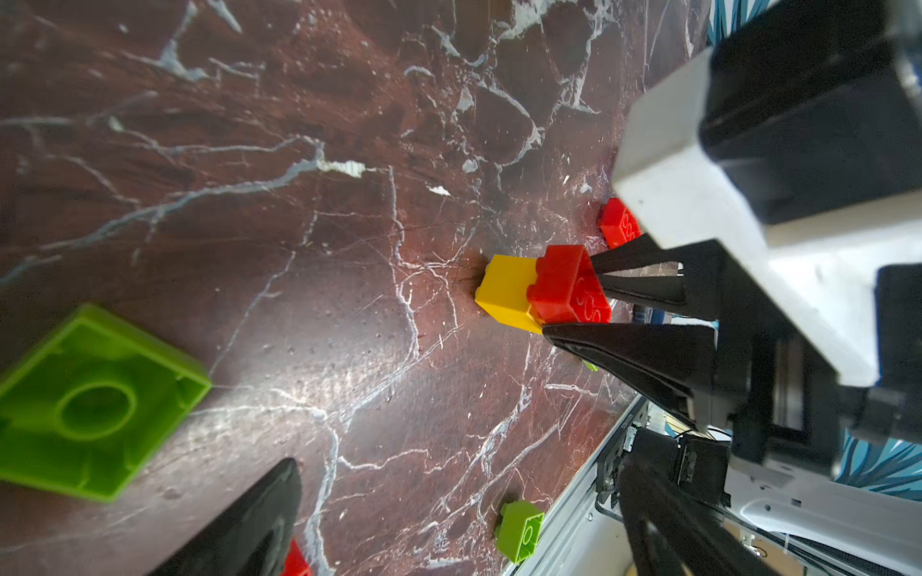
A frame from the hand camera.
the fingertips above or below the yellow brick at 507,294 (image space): below
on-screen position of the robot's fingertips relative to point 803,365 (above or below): below
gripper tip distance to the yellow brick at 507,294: 106 mm
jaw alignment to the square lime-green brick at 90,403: left: 93 mm; up: 27 mm
